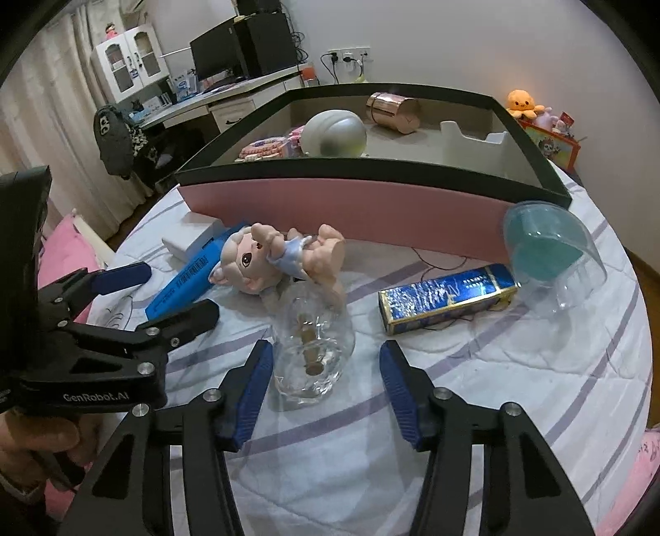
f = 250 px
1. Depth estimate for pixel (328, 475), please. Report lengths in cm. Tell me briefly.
Pixel (328, 475) appears at a camera distance of 8.8 cm.
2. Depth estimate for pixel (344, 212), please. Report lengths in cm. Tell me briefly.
Pixel (344, 212) appears at a camera distance of 15.2 cm.
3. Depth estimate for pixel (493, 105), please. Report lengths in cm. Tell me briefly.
Pixel (493, 105) appears at a camera distance of 19.9 cm.
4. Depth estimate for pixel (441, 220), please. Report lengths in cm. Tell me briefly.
Pixel (441, 220) appears at a camera distance of 13.0 cm.
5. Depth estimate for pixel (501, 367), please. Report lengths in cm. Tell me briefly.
Pixel (501, 367) appears at a camera distance of 9.9 cm.
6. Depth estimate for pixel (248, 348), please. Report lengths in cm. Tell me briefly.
Pixel (248, 348) appears at a camera distance of 13.3 cm.
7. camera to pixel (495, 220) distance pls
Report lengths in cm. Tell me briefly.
Pixel (495, 220) is at a depth of 11.4 cm.
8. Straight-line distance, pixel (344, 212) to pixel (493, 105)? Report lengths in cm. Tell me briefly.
The segment joining pixel (344, 212) and pixel (493, 105) has a length of 26.1 cm.
